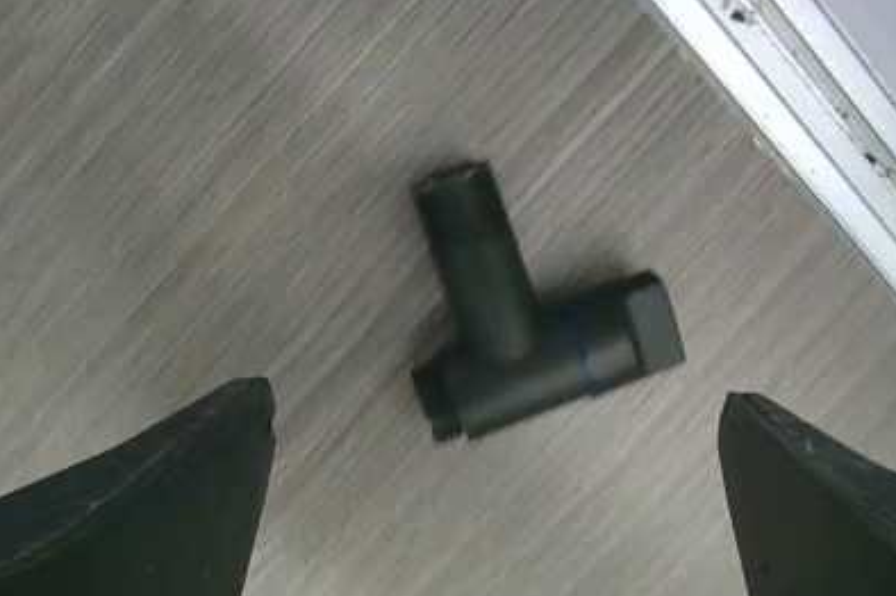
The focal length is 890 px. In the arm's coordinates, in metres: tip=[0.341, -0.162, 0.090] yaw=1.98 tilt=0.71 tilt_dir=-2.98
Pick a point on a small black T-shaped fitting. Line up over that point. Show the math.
Small black T-shaped fitting: pixel (528, 356)
Where the gripper would land: (430, 313)
Error right in the image ~ 0.020 m
Error up in the image ~ -0.007 m
Image right, in the arm's axes = (cos(yaw), sin(yaw)) = (cos(1.98), sin(1.98)) = (-0.398, 0.917)
Image up, in the arm's axes = (-sin(yaw), cos(yaw)) = (-0.917, -0.398)
Move = error right * image right + error up * image up = 0.020 * (-0.398, 0.917) + (-0.007) * (-0.917, -0.398) = (-0.002, 0.021) m
Goal = tip + move = (0.341, -0.162) + (-0.002, 0.021) = (0.339, -0.141) m
Length of the move = sqrt((-0.002)**2 + 0.021**2) = 0.021 m
Lined up before moving (within 0.02 m)? 0.021 >= 0.02, so no
